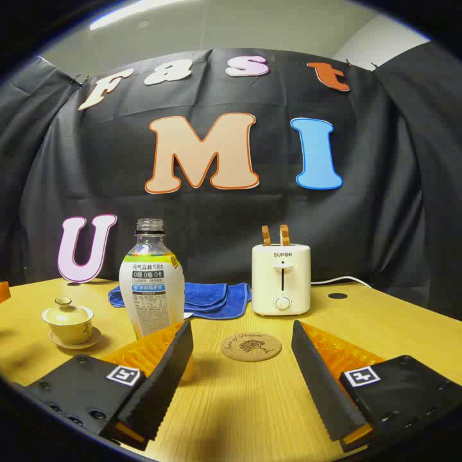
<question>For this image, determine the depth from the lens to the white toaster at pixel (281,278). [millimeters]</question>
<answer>406 mm or so.</answer>
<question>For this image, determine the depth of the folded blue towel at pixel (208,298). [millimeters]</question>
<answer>479 mm or so.</answer>
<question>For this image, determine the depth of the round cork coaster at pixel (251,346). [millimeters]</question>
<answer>281 mm or so.</answer>
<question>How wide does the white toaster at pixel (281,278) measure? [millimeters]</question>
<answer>It's about 124 mm across.</answer>
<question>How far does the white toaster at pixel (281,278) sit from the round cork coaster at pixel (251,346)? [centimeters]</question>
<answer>Best guess: 17.1 cm.</answer>
